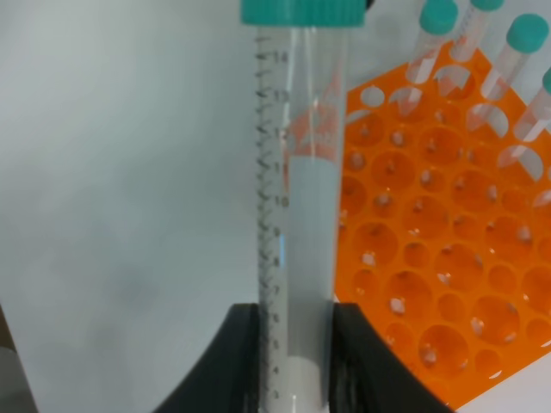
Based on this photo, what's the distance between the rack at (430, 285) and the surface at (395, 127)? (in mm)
about 114 millimeters
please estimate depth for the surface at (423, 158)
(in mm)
about 362 millimeters
